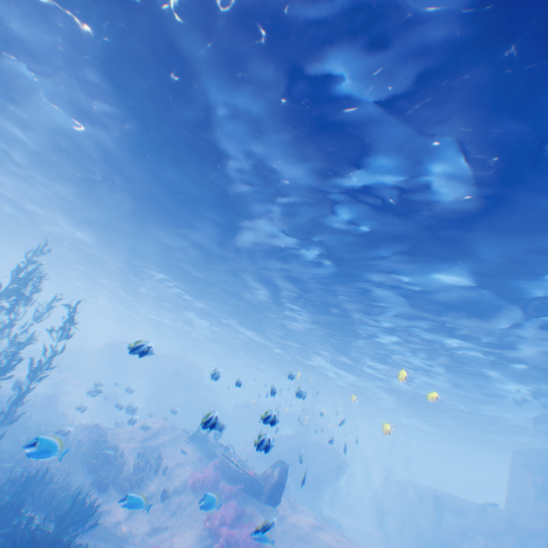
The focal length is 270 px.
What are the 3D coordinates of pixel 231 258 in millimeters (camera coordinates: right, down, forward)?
(-2439, -911, 15766)

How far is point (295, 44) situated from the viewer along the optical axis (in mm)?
6152

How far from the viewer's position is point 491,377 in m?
17.4

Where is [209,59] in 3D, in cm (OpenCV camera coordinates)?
(-166, -551, 704)

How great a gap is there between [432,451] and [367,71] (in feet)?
252

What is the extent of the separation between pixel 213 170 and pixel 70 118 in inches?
235

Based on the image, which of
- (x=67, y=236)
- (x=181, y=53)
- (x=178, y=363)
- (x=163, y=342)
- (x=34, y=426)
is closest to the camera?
(x=181, y=53)

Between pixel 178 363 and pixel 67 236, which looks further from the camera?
pixel 178 363

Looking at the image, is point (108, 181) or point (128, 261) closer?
point (108, 181)

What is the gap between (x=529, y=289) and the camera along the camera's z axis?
1002 centimetres

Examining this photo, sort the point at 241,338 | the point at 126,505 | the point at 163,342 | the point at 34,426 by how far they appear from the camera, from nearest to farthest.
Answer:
the point at 126,505 < the point at 34,426 < the point at 241,338 < the point at 163,342

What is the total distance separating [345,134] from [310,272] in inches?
302

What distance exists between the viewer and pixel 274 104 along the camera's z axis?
745cm

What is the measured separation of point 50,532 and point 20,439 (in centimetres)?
1104

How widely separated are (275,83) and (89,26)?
5318mm

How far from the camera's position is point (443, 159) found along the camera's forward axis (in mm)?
7172

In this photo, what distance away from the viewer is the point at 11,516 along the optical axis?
25.9ft

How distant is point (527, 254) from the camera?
28.7 feet

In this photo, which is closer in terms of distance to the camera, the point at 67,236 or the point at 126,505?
the point at 126,505

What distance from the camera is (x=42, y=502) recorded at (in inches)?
404

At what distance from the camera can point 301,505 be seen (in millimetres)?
14812

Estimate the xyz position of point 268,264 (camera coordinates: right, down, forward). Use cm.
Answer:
(-30, -54, 1491)

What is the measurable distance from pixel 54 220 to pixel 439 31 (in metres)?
24.4
